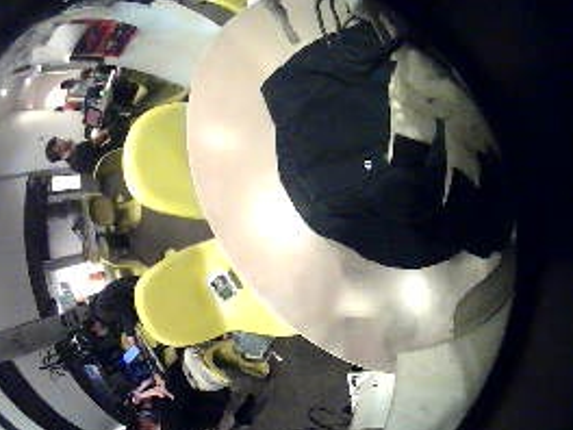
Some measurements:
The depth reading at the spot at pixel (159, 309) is 0.462 m.
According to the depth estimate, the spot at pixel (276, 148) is 0.248 m from the camera.
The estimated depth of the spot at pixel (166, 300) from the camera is 0.501 m.
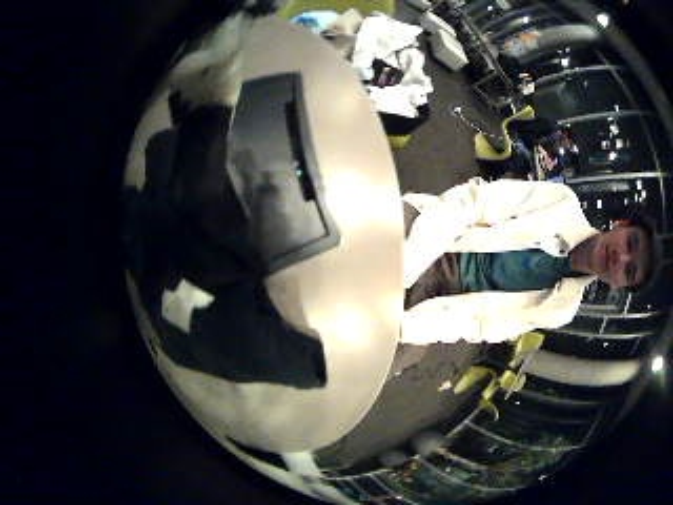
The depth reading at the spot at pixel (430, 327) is 0.411 m.
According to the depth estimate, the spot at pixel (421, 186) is 1.215 m from the camera.
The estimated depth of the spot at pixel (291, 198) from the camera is 0.132 m.
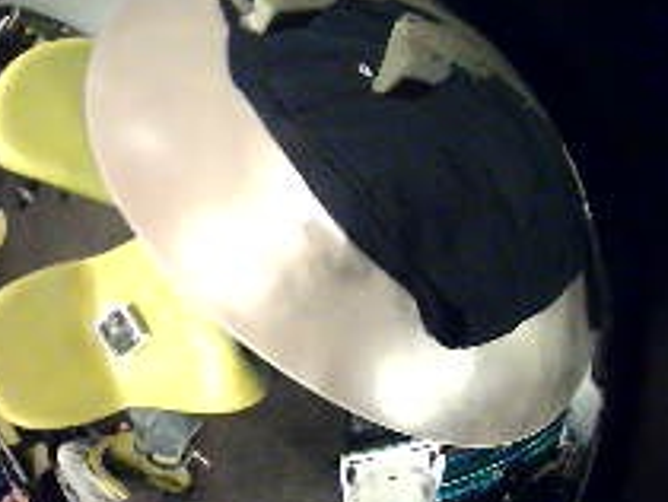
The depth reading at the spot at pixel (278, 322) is 0.187 m.
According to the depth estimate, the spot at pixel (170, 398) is 0.430 m from the camera.
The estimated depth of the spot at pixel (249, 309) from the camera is 0.186 m.
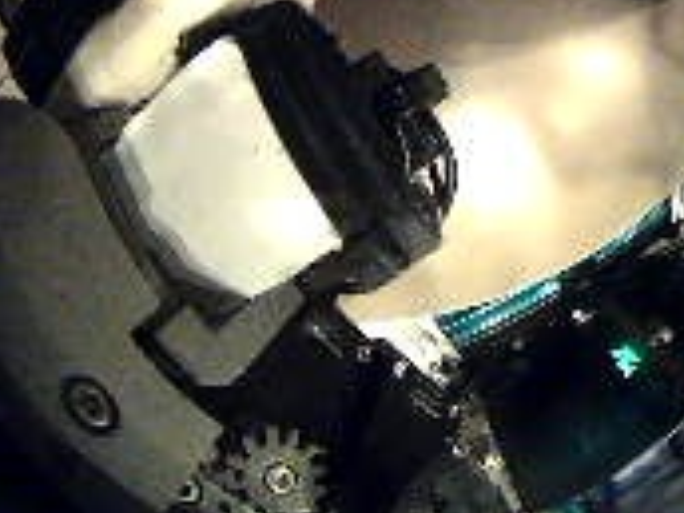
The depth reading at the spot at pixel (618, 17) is 0.072 m.
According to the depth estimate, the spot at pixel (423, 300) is 0.182 m from the camera.
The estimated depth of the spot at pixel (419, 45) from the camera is 0.092 m.
